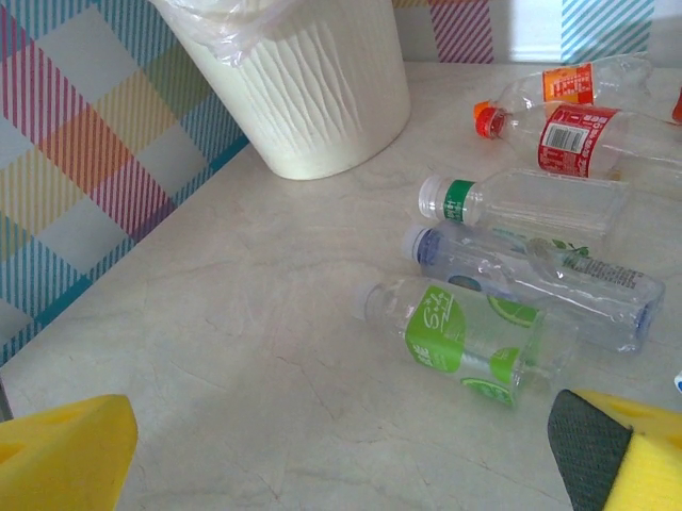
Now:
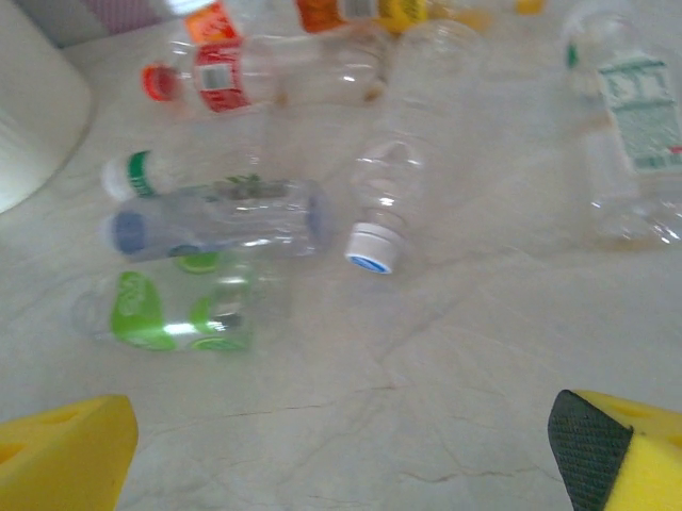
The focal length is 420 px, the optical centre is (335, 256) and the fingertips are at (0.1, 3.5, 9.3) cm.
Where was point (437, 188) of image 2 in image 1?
out of view
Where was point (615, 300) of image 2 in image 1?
out of view
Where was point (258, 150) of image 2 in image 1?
[602, 228]
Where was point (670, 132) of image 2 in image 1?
out of view
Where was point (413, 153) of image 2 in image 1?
out of view
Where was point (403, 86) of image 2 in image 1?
out of view
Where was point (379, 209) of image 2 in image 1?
out of view
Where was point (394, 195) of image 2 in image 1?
out of view
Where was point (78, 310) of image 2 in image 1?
[370, 296]
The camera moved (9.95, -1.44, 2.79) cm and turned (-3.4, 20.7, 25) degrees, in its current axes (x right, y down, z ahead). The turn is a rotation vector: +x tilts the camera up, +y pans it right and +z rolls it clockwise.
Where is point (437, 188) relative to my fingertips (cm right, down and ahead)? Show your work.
Same point in image 1: out of view, so can't triangulate
Depth by eye: about 29.4 cm
Right of the camera = (x - centre x) * depth / focal length = (437 - 335) * 29.4 / 420 = 7.1 cm
Down from the camera = (y - centre y) * depth / focal length = (188 - 256) * 29.4 / 420 = -4.8 cm
From the fingertips = (right, down, depth) - fingertips = (7.1, -4.8, 29.4) - (0.1, 3.5, 9.3) = (7.0, -8.3, 20.1) cm
Would the fingertips close on that exact spot? no
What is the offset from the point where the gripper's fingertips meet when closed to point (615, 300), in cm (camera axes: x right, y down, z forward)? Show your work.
Same point in image 1: out of view, so can't triangulate
Depth by eye: about 22.7 cm
Right of the camera: about 15.3 cm
Down from the camera: about 2.4 cm
From the fingertips = (right, down, depth) - fingertips = (15.3, 2.4, 22.7) - (0.1, 3.5, 9.3) = (15.2, -1.1, 13.4) cm
Would the fingertips close on that exact spot? no
